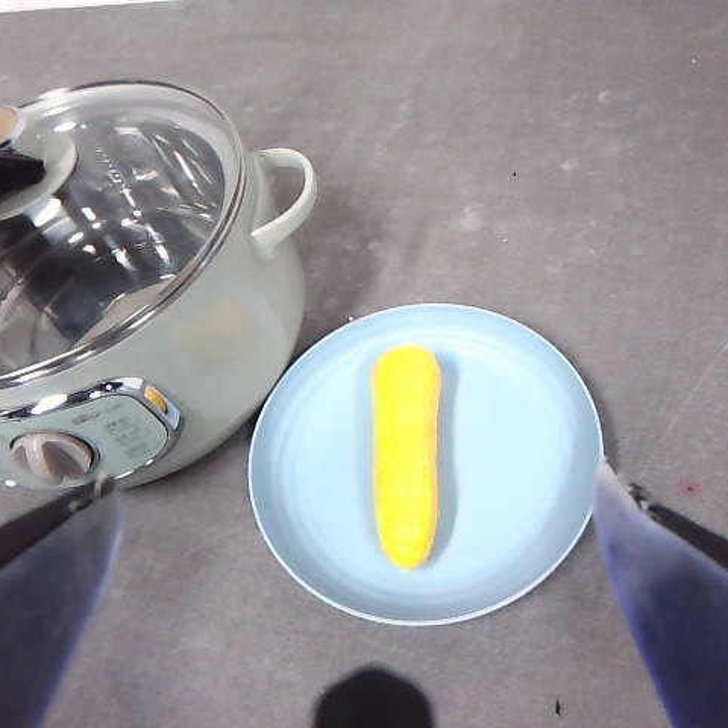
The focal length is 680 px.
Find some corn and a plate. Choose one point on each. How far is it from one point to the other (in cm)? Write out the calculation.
Corn: at (410, 452), depth ≈ 37.0 cm
Plate: at (533, 455), depth ≈ 39.2 cm
Gap in the image plane ≈ 7.2 cm
Depth gap = 39.2 - 37.0 = 2.2 cm
Distance = sqrt(gap in the image plane^2 + depth gap^2) = sqrt(7.2^2 + 2.2^2) = 7.5 cm
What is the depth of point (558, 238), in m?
0.49
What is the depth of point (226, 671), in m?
0.36
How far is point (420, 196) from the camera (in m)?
0.54
